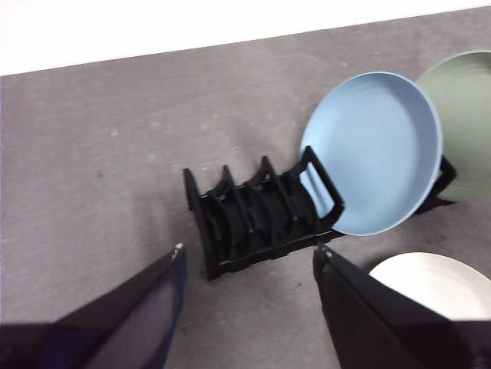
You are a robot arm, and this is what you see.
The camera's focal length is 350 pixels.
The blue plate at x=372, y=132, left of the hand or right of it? right
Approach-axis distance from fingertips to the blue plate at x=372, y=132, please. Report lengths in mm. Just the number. 344
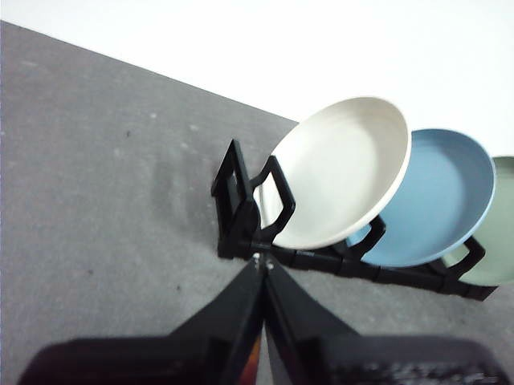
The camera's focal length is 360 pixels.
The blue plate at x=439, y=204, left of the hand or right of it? right
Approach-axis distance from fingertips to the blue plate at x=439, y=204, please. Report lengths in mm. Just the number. 302
